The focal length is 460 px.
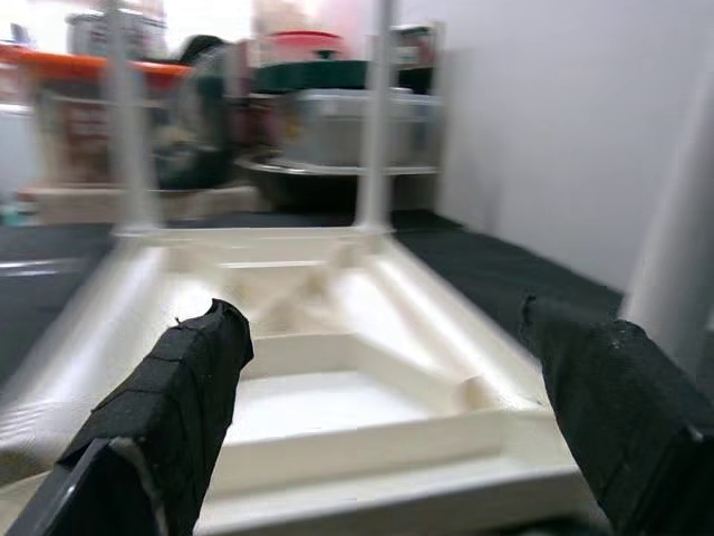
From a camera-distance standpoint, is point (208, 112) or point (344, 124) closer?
point (344, 124)

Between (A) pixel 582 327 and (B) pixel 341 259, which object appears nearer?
(A) pixel 582 327

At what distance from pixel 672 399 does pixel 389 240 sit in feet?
1.850

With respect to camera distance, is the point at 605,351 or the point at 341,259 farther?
the point at 341,259

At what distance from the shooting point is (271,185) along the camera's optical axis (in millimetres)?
870

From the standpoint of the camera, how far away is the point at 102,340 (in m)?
0.327

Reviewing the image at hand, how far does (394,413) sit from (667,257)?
194 mm

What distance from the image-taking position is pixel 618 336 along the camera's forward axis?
0.248ft

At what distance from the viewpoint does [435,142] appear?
0.897 m

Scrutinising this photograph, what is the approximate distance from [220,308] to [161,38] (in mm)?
1223

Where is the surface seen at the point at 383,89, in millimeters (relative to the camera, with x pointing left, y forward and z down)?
(-32, 609, -238)

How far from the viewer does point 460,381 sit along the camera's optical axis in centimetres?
31.8

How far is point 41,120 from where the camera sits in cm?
89.4

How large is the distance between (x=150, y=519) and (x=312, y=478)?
19.3 centimetres

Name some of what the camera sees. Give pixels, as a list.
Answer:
- ribbed underside (302, 370)

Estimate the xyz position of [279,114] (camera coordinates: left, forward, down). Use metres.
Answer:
(0.164, 0.926, -0.312)

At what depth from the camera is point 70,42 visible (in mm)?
1032

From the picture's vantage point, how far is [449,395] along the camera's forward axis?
31.9 cm
